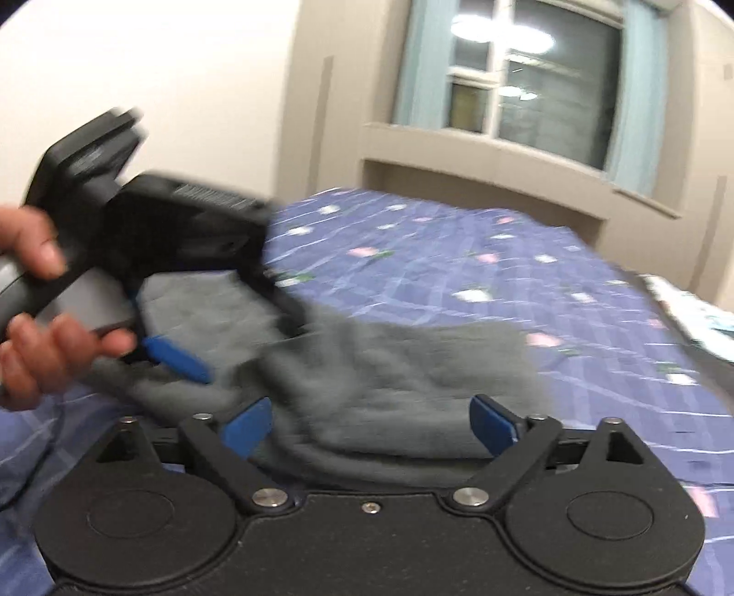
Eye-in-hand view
Question: Camera-to-spot at pixel (564, 394) range, in m?
Answer: 0.30 m

Question: At what distance from the camera does the spot at pixel (219, 146) appear, in m?
Answer: 1.37 m

Question: quick check: the spot at pixel (495, 176) or the spot at pixel (464, 300) closer to cam?
Answer: the spot at pixel (464, 300)

Question: Let me know the depth of the spot at pixel (400, 58). Measure in m.
Answer: 1.74 m

Question: What's the camera's distance to the spot at pixel (302, 148), in m?
Answer: 1.76 m

Question: What's the camera's distance to the spot at pixel (294, 52), in m?
Answer: 1.52 m

